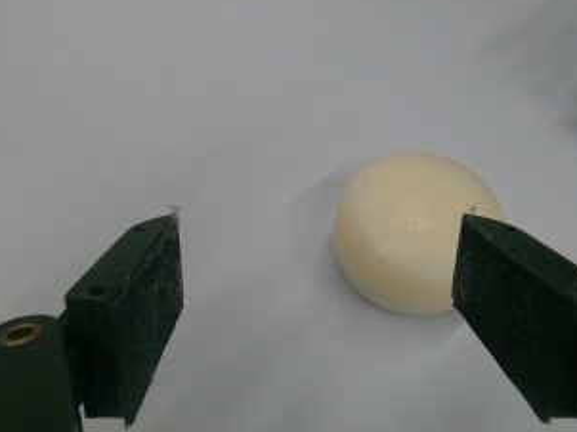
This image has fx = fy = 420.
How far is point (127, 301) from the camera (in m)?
0.071
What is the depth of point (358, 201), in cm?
16.0
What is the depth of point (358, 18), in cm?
29.5
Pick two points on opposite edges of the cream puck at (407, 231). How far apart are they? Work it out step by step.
Actual size ≈ 6.7 cm
Edge pixels: (368, 298), (450, 160)
Size in the image = √((450 - 368)² + (298 - 160)²) = 161 px
